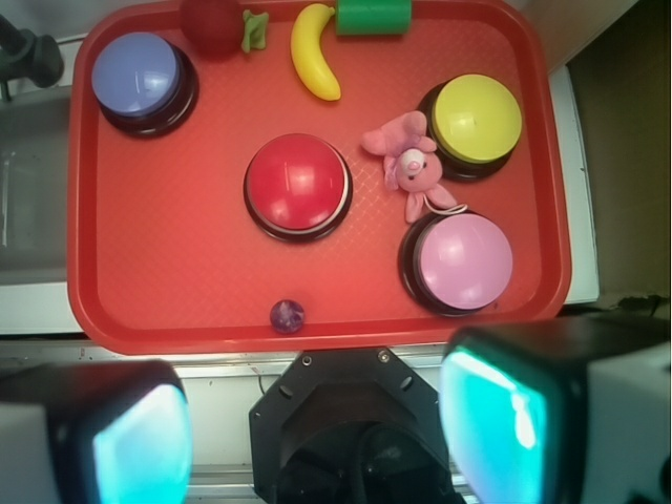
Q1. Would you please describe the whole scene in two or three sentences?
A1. A red tray with rounded corners holds four dome-shaped buttons in blue, red, yellow and pink, along with a toy banana, a pink plush toy, a green cylinder, a dark red round object and a small purple ball. To the left is a grey basin, and a dark brown area is visible on the right. Parts of a black gripper with glowing teal surfaces appear along the bottom edge.

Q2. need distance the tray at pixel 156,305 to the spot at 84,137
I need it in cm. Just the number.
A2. 15.3

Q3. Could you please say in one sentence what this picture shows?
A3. A robot gripper is positioned over a red tray holding several colourful round buttons and small toys.

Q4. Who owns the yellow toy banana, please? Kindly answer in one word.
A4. Unknown

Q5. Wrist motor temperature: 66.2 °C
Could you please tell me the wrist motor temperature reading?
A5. It is 66.2 °C.

